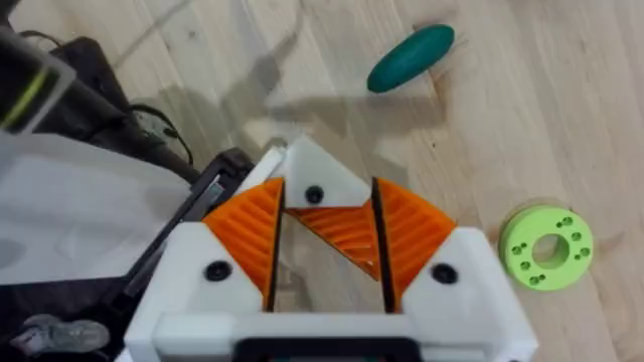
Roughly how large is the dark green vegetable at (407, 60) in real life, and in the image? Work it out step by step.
True size ~ 9.0 cm
Edges: (369, 89), (451, 28)
Size in the image = sqrt((451 - 369)**2 + (89 - 28)**2) = 102 px
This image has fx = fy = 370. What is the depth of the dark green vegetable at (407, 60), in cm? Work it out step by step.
Distance from the camera = focal length * true size / size in the image = 370 * 9.0 / 102 = 32.6 cm
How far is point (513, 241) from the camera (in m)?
0.37
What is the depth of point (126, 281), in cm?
18.9
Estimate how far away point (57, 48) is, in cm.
35.3
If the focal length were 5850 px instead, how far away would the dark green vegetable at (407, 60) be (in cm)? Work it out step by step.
Distance from the camera = focal length * true size / size in the image = 5850 * 9.0 / 102 = 516.2 cm
